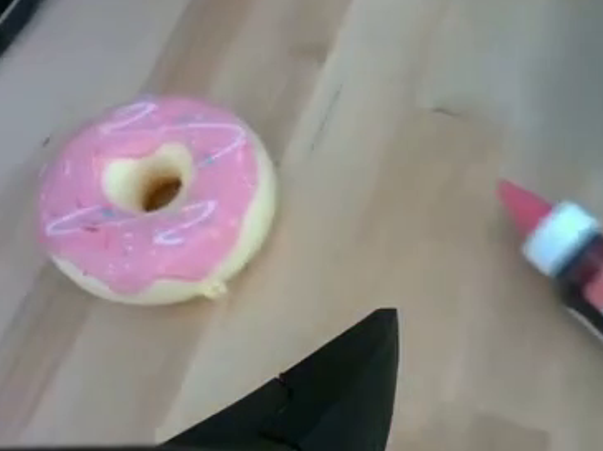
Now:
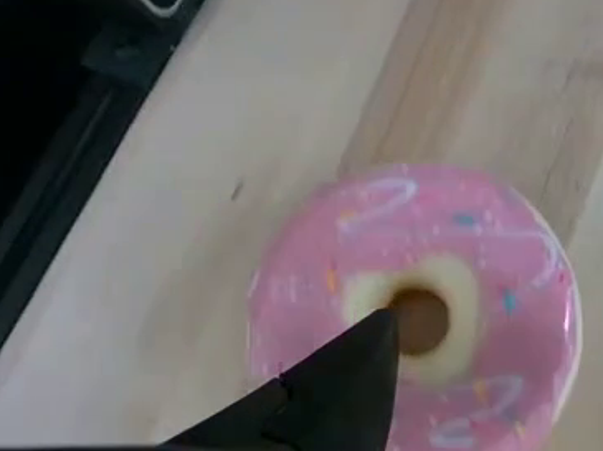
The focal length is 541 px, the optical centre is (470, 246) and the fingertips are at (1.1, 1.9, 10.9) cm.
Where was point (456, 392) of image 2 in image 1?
[173, 214]
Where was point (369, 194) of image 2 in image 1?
[123, 112]
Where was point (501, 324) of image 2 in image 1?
[203, 174]
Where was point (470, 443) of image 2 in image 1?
[179, 240]
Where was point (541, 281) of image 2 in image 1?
[230, 148]
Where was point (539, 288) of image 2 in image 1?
[229, 152]
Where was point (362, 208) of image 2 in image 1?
[118, 120]
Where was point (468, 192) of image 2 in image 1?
[188, 106]
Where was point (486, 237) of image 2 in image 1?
[195, 127]
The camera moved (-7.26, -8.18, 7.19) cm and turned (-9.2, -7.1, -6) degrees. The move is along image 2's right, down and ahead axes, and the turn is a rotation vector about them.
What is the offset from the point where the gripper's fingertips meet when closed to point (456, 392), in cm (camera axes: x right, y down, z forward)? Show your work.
Match in image 1: (173, 214)
Lens distortion: small
With the camera's turn undone = (173, 214) rotated by (9.2, 7.1, 6) degrees = (258, 103)
Disparity in y = 103 − 392 = -289 px
Pixels from centre = 103 − 246 = -143 px
Depth = (focal length × move down − pixels from centre × move ahead) / disparity = (541 × (-8.18) − (-143) × 7.19) / (-289) = (-4425.38 − (-1028.17)) / (-289) = -3397.21 / (-289) = 11.8 cm
Right of the camera = (x − centre x) × depth / focal length = (456 − 470) × 11.8 / 541 = -0.3 cm
Down from the camera = (y − centre y) × depth / focal length = (392 − 246) × 11.8 / 541 = 3.2 cm
Offset = (right, down, depth) − fingertips = (-0.3, 3.2, 11.8) − (1.1, 1.9, 10.9) = (-1.4, 1.3, 0.9) cm
If I closed now, would that point be between the fingertips? maybe
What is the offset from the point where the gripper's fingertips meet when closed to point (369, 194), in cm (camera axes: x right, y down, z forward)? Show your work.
Match in image 1: (123, 112)
Lens distortion: small
With the camera's turn undone = (123, 112) rotated by (9.2, 7.1, 6) degrees = (214, -5)
Disparity in y = -5 − 194 = -199 px
Pixels from centre = -5 − 246 = -251 px
Depth = (focal length × move down − pixels from centre × move ahead) / disparity = (541 × (-8.18) − (-251) × 7.19) / (-199) = (-4425.38 − (-1804.69)) / (-199) = -2620.69 / (-199) = 13.2 cm
Right of the camera = (x − centre x) × depth / focal length = (369 − 470) × 13.2 / 541 = -2.5 cm
Down from the camera = (y − centre y) × depth / focal length = (194 − 246) × 13.2 / 541 = -1.3 cm
Offset = (right, down, depth) − fingertips = (-2.5, -1.3, 13.2) − (1.1, 1.9, 10.9) = (-3.6, -3.2, 2.3) cm
If I closed now, would that point be between the fingertips? no
